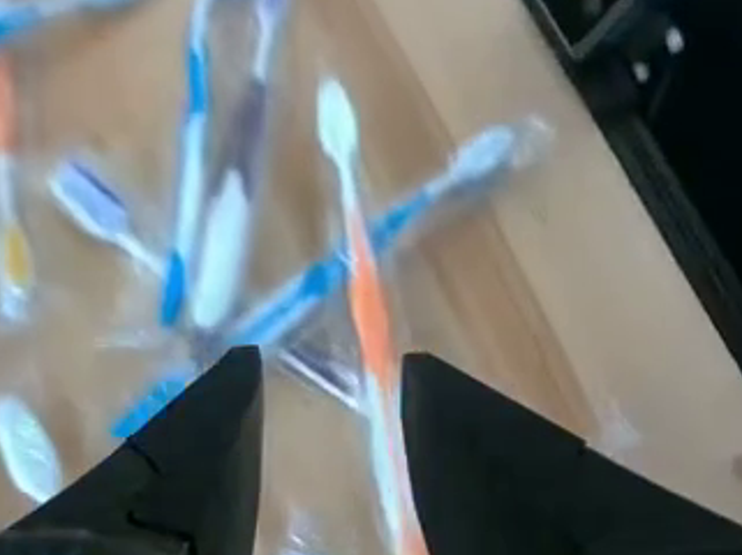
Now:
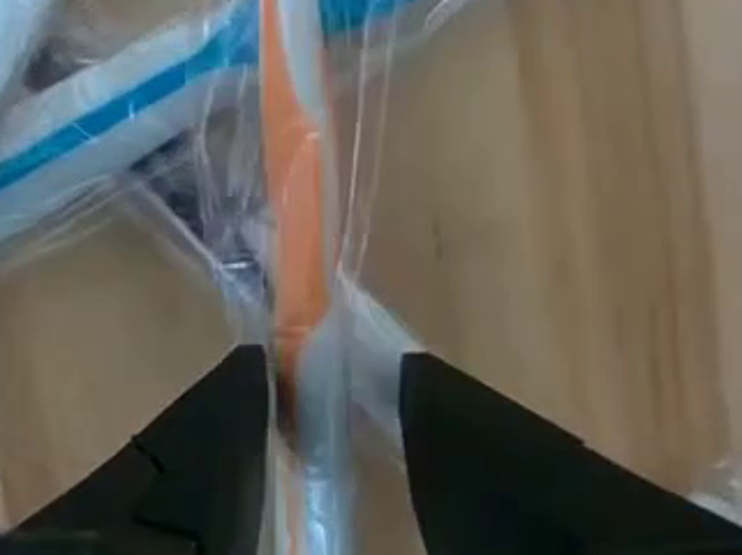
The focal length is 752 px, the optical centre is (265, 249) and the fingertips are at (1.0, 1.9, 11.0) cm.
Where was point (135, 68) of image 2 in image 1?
[283, 297]
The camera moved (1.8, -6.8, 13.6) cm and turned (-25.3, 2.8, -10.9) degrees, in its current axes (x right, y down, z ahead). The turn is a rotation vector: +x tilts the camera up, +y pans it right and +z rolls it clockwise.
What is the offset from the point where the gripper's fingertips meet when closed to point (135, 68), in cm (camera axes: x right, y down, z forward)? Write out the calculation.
Same point in image 1: (283, 297)
Lens distortion: small
Corrected for the turn = (283, 297) rotated by (25.3, -2.8, 10.9) degrees = (269, -48)
Disparity in x = 269 - 135 = 134 px
Pixels from centre = 269 - 265 = 4 px
Depth = (focal length * move right - pixels from centre * move ahead) / disparity = (752 * 1.8 - 4 * 13.6) / 134 = (1353.6 - 54.4) / 134 = 1299.2 / 134 = 9.7 cm
Right of the camera = (x - centre x) * depth / focal length = (135 - 265) * 9.7 / 752 = -1.7 cm
Down from the camera = (y - centre y) * depth / focal length = (68 - 249) * 9.7 / 752 = -2.3 cm
From the fingertips = (right, down, depth) - fingertips = (-1.7, -2.3, 9.7) - (1.0, 1.9, 11.0) = (-2.7, -4.2, -1.3) cm
Between the fingers? no
